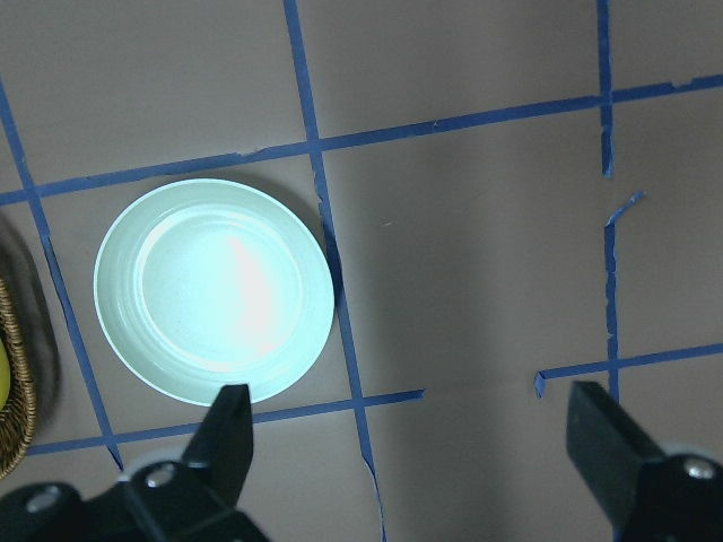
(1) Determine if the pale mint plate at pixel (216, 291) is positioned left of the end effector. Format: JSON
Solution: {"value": true}
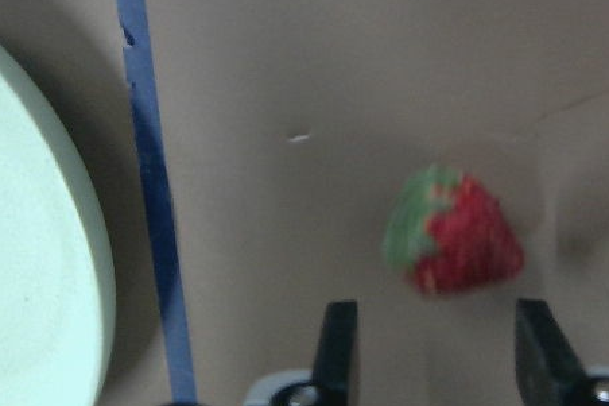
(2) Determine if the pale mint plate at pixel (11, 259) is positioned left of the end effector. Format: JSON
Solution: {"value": true}
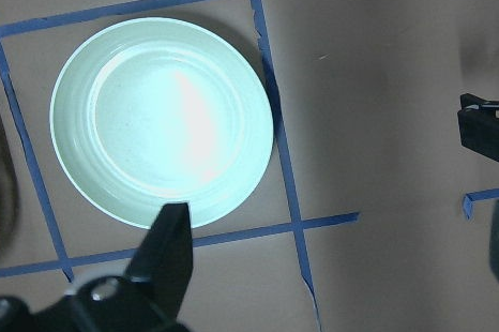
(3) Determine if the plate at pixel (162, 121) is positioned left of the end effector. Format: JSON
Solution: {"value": true}
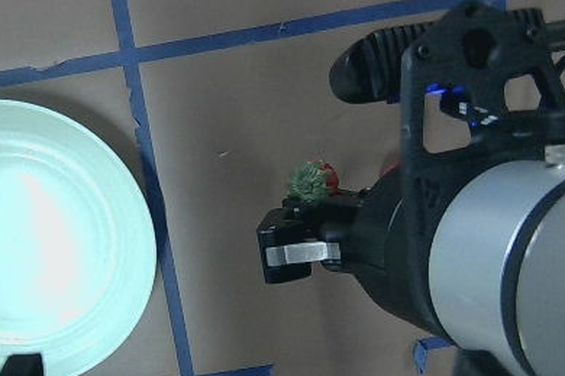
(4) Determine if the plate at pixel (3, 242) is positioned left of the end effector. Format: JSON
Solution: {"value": true}
